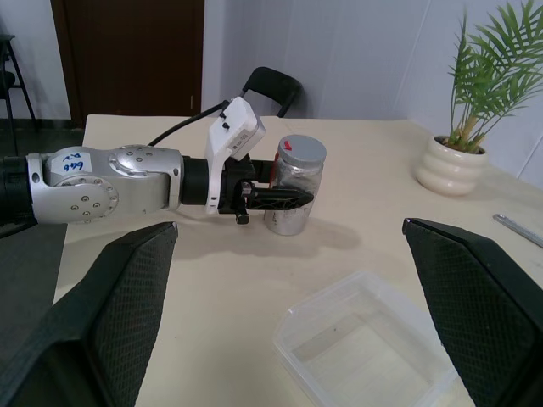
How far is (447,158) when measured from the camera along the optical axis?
52.3cm

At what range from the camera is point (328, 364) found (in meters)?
0.254

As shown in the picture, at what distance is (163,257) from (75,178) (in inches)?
8.35

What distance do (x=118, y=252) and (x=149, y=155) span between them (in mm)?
243

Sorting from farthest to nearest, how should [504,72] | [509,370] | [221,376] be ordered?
[504,72] → [221,376] → [509,370]

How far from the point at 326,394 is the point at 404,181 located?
42.1 centimetres

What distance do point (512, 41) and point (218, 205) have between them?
17.57 inches

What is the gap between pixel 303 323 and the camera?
0.283m

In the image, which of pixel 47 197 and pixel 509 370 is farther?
pixel 47 197

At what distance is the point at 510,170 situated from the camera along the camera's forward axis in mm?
671

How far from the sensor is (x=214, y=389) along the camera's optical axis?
22.4 cm

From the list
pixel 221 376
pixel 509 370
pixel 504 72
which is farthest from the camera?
pixel 504 72

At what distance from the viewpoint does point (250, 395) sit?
22.5cm

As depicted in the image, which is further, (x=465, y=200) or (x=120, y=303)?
(x=465, y=200)

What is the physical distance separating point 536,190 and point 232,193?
1.977 feet

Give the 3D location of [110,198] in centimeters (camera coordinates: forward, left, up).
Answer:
(28.2, 13.0, 0.0)

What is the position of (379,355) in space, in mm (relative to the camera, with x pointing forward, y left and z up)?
(267, -93, -127)

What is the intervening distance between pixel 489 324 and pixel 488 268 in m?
0.011

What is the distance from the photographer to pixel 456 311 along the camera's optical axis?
0.251ft

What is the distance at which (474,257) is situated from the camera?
7.1 cm

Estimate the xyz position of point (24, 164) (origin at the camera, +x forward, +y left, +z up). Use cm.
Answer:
(25.9, 18.8, 2.7)

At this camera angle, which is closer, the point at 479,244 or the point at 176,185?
the point at 479,244

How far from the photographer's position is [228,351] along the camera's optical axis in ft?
0.821
